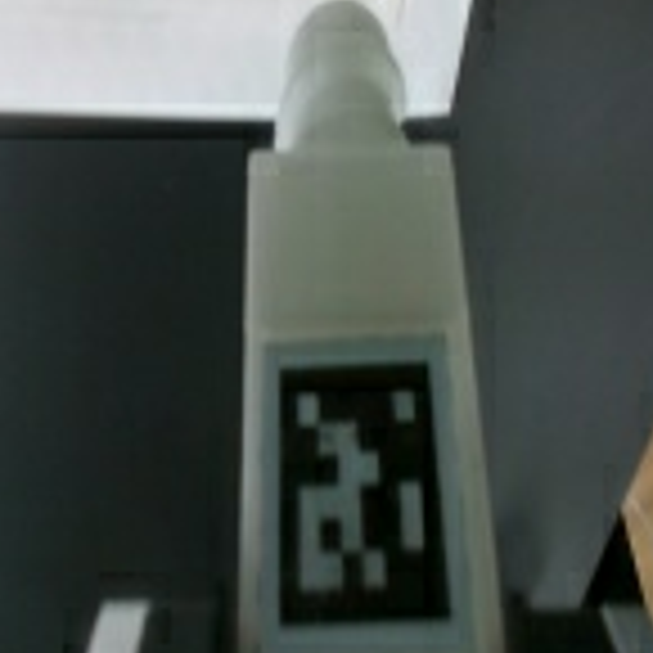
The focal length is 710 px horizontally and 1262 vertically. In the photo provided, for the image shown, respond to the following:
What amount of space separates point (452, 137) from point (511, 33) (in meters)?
0.031

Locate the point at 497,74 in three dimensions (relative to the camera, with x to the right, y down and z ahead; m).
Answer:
(0.063, -0.052, 0.259)

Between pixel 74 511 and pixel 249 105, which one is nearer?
pixel 249 105

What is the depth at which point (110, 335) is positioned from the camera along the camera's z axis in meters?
0.296

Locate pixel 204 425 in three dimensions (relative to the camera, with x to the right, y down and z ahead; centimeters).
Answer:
(-5.6, 2.6, 32.9)

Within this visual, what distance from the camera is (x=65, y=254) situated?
274 millimetres

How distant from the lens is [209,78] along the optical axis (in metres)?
0.210

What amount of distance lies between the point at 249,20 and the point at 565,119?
132 millimetres

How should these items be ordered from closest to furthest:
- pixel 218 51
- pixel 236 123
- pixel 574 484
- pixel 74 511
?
1. pixel 218 51
2. pixel 236 123
3. pixel 74 511
4. pixel 574 484

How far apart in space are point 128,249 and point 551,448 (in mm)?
219

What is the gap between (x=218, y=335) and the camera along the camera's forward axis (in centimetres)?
30.3

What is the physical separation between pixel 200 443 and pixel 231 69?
148 mm

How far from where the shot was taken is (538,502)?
0.388 m

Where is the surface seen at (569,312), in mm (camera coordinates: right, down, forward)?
(110, -4, 322)

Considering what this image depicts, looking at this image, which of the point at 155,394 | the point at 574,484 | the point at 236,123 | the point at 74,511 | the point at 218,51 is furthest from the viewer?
the point at 574,484

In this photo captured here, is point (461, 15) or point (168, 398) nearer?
point (461, 15)

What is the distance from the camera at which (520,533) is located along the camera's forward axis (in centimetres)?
40.0

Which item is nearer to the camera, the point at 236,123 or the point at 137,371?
the point at 236,123

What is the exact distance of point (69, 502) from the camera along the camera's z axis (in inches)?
13.46

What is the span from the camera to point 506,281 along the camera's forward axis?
1.010 feet

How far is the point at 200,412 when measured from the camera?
12.77 inches

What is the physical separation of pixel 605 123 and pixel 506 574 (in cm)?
19.1

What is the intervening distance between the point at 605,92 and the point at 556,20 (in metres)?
0.031
